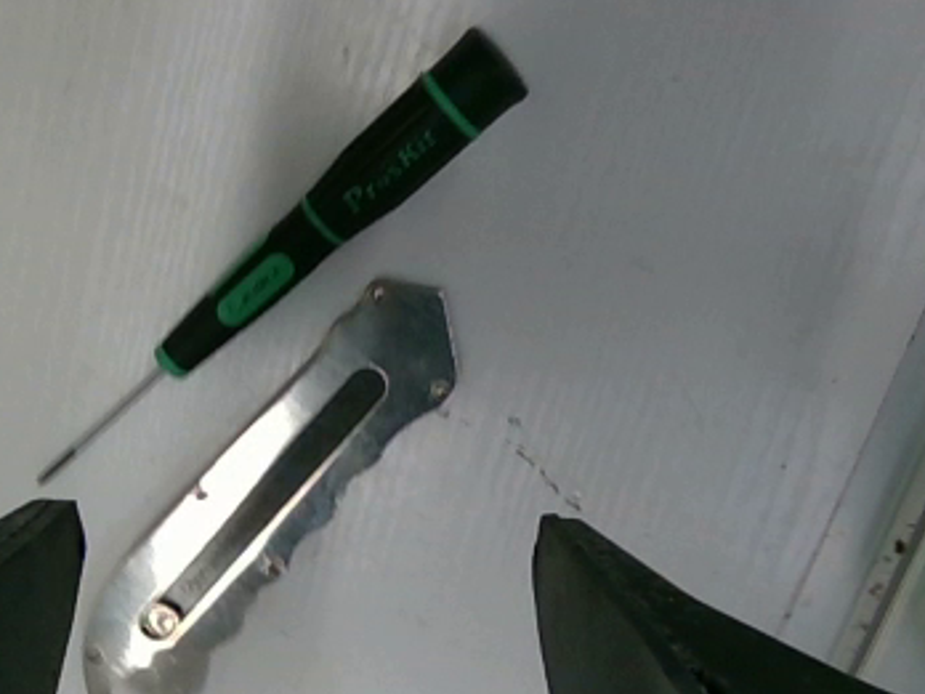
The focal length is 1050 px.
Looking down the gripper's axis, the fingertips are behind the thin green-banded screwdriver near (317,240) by 84 mm.
